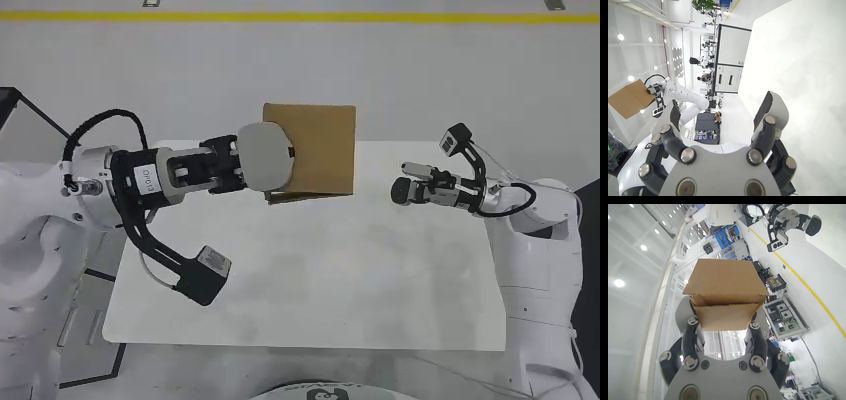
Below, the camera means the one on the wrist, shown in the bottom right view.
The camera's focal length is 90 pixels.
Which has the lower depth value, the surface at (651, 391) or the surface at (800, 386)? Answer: The surface at (651, 391) is nearer.
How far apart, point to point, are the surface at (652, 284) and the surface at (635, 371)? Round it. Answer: It comes to 5.6 metres.
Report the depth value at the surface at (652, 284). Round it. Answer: About 6.5 metres.
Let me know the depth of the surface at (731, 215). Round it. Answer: Estimated at 0.9 metres.
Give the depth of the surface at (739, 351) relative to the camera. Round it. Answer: Estimated at 8.8 metres.
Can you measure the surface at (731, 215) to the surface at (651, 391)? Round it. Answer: Roughly 6.2 metres.
